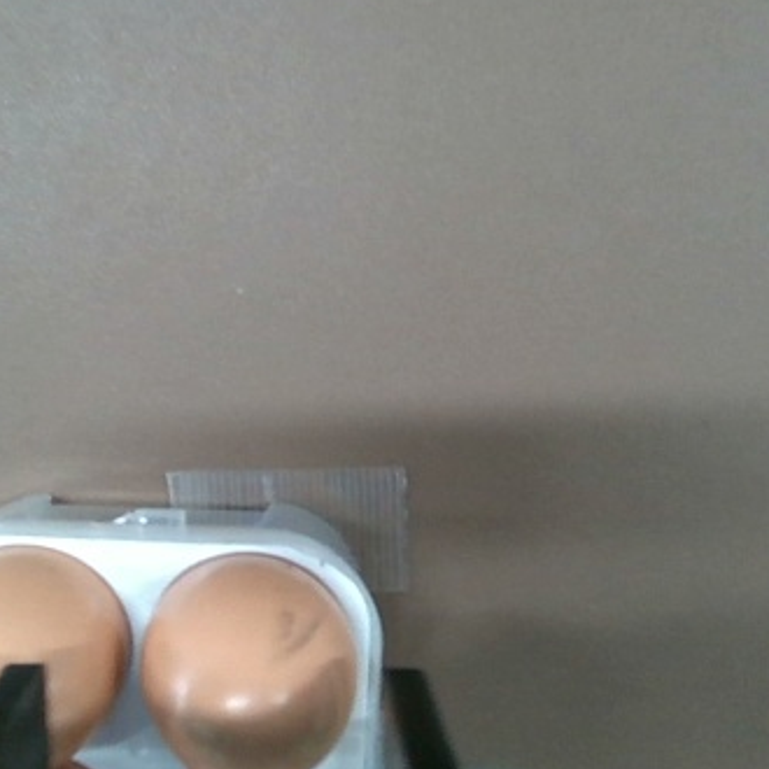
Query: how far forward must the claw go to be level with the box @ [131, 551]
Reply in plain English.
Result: Around 2.4 centimeters to go.
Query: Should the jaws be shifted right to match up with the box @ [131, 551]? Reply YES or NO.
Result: NO
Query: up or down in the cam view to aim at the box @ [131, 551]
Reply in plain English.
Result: Nudge it up.
